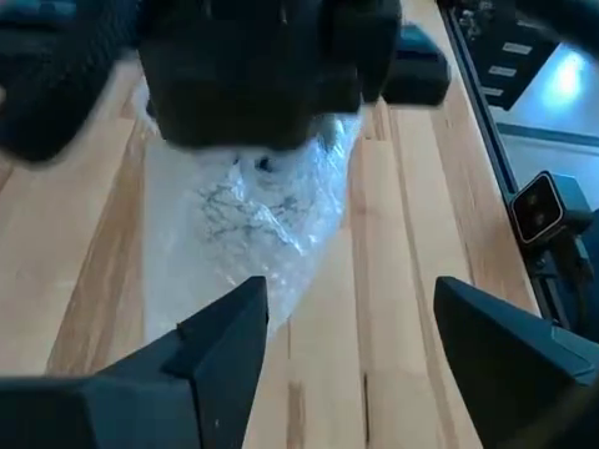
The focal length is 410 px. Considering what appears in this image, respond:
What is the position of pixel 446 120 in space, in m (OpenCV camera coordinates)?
(0.147, -0.104, 0.397)

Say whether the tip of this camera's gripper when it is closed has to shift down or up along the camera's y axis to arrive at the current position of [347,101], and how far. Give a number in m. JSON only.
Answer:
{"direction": "up", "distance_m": 0.056}

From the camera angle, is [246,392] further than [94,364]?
No

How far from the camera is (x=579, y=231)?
280mm

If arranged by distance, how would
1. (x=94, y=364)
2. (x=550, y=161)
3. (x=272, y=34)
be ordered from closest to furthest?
(x=272, y=34)
(x=94, y=364)
(x=550, y=161)

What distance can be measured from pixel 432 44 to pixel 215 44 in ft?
0.330

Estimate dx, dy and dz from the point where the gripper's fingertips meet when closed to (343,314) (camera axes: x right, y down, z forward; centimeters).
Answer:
(1.4, 4.0, 15.7)

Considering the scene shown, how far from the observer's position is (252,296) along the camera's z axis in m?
0.091

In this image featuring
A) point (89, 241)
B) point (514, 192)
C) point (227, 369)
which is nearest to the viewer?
point (227, 369)

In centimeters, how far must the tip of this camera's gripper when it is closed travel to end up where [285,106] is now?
5.7

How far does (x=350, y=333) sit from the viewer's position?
259 millimetres

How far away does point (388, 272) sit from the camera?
28.9 centimetres

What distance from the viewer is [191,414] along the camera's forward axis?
2.31 inches

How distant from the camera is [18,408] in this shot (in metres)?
0.035

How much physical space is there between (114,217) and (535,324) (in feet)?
0.904

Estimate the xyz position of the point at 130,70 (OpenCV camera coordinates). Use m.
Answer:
(-0.155, -0.141, 0.378)

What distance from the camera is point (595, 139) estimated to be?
1769mm

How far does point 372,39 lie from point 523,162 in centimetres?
176.9

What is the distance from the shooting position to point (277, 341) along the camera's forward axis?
0.820 ft

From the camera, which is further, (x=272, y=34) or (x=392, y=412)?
(x=392, y=412)

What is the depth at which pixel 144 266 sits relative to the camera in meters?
0.262

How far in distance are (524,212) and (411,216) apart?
90mm

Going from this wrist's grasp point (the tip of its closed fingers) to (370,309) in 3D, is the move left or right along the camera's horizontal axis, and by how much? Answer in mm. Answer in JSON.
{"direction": "right", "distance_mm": 32}

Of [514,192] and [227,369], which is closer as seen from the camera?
[227,369]

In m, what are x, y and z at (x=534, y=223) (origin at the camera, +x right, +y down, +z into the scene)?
(0.181, 0.000, 0.301)

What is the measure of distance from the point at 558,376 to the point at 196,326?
0.061m

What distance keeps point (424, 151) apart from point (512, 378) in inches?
12.66
